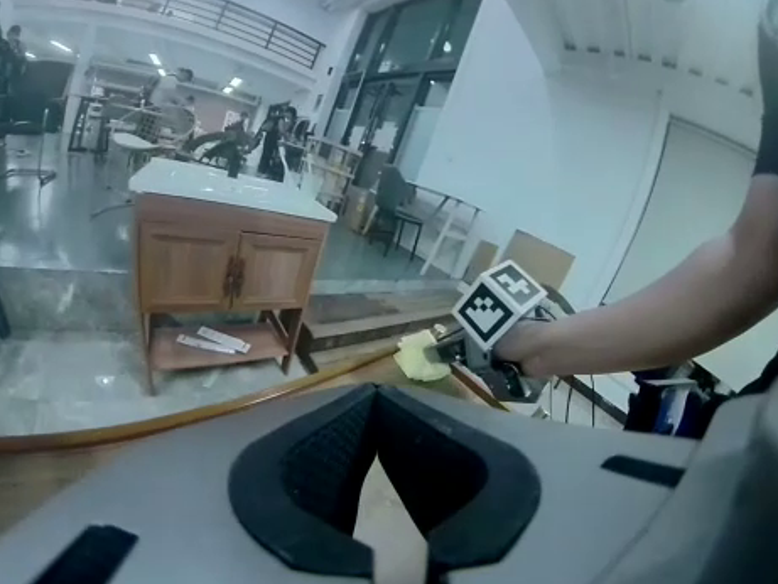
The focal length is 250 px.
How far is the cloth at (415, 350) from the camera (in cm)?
39.2
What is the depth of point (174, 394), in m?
0.760
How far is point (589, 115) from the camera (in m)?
1.660
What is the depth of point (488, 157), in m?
2.427
